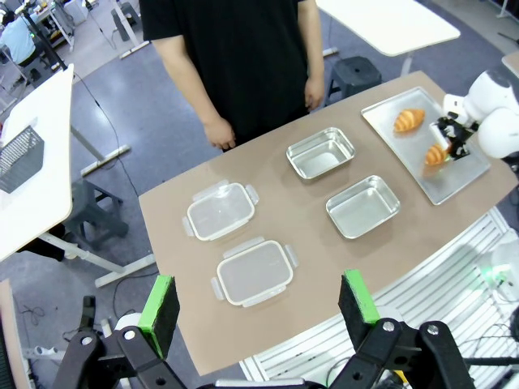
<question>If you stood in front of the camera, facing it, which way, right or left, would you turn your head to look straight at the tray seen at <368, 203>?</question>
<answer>left</answer>
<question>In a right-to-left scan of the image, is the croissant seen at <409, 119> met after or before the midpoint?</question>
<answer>before</answer>
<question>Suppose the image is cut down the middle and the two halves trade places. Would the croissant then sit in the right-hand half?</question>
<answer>no</answer>
